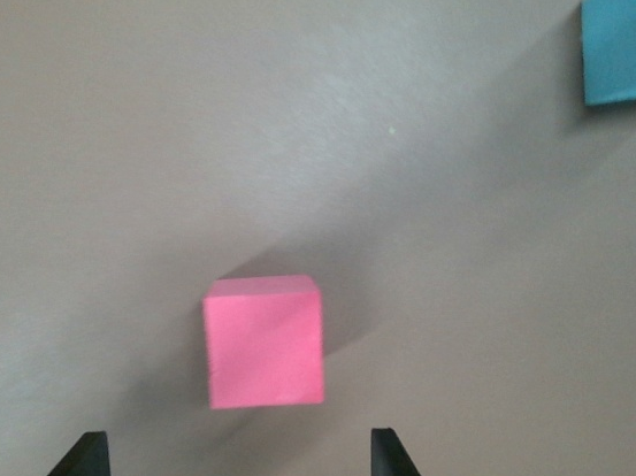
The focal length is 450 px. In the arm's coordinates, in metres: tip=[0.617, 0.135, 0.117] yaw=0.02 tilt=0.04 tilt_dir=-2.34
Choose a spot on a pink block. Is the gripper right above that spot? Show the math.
Pink block: at (261, 320)
Where the gripper would land: (252, 371)
Error right in the picture ≈ 0.006 m
Error up in the picture ≈ 0.027 m
Picture right, in the arm's axes = (cos(yaw), sin(yaw)) = (cos(0.02), sin(0.02)) = (1.000, 0.020)
Picture up, in the arm's axes = (-sin(yaw), cos(yaw)) = (-0.020, 1.000)
Move = error right * picture right + error up * picture up = 0.006 * (1.000, 0.020) + 0.027 * (-0.020, 1.000) = (0.005, 0.027) m
Target = tip + move = (0.617, 0.135) + (0.005, 0.027) = (0.622, 0.162) m
Distance to move = sqrt(0.005^2 + 0.027^2) = 0.027 m
Lined up (within 0.02 m)? 0.027 >= 0.02, so no
